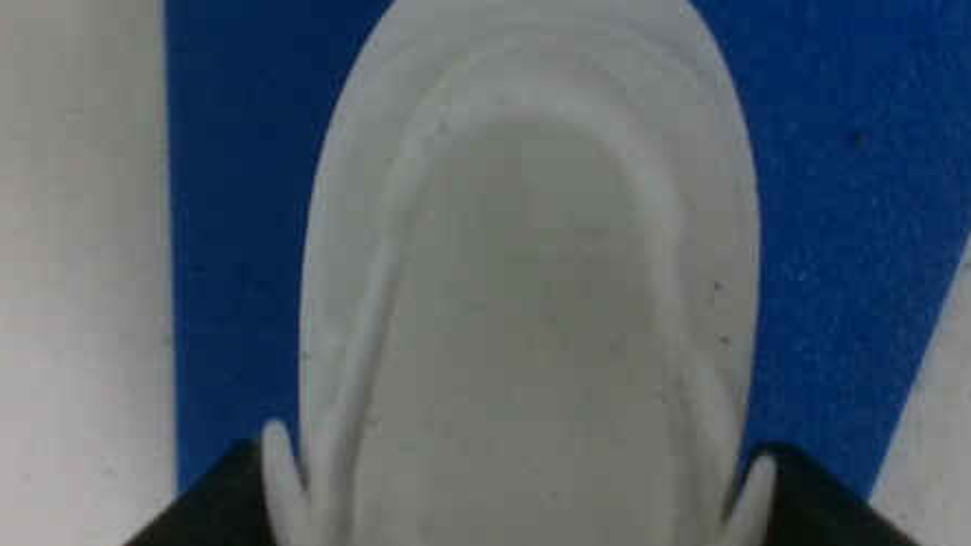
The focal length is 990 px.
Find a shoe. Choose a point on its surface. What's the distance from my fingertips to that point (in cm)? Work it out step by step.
Where the fingertips would meet: pixel (498, 544), depth ≈ 11.9 cm
Shoe: pixel (507, 525), depth ≈ 13.4 cm
Ahead = object depth − fingertip depth = 13.4 − 11.9 = 1.5 cm
Right of the fingertips ≈ 0.2 cm
Down from the fingertips ≈ 0.1 cm
Straight-line distance = √(ahead² + right² + down²) = √(1.5² + 0.2² + 0.1²) = 1.5 cm
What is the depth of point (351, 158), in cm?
13.0
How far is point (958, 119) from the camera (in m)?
0.121
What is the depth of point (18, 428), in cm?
16.1
